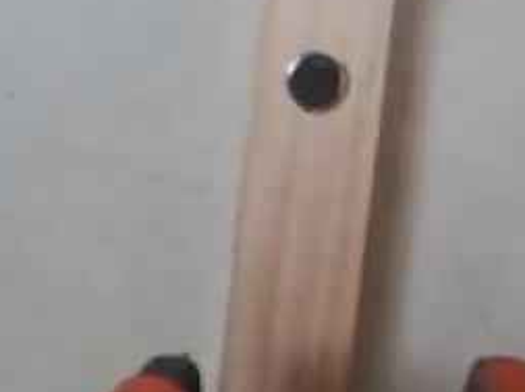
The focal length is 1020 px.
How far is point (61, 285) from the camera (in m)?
0.142
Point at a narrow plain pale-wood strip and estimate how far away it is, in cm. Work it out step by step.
Location: (301, 222)
Edges: (230, 319), (353, 333)
Apparent span = √((353 - 230)² + (333 - 319)²) = 124 px
True span ≈ 1.6 cm
Depth = focal length · true span / apparent span = 1020 · 1.6 / 124 = 13.2 cm
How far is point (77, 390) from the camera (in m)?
0.144
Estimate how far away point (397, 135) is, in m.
0.138
